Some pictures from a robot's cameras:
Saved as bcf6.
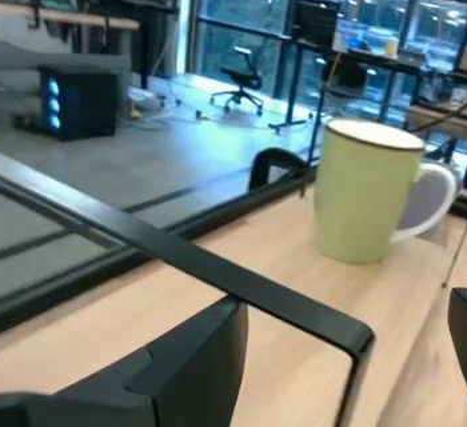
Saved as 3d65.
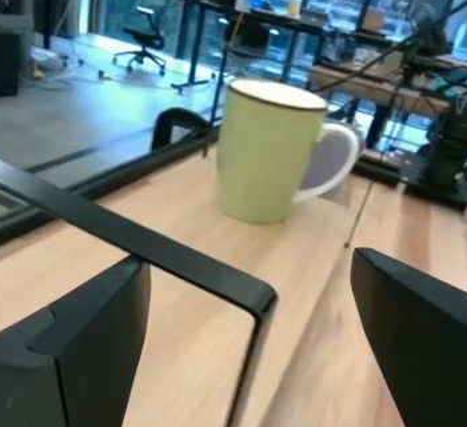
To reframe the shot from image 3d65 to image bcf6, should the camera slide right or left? left
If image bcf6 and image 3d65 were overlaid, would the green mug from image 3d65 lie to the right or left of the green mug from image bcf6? left
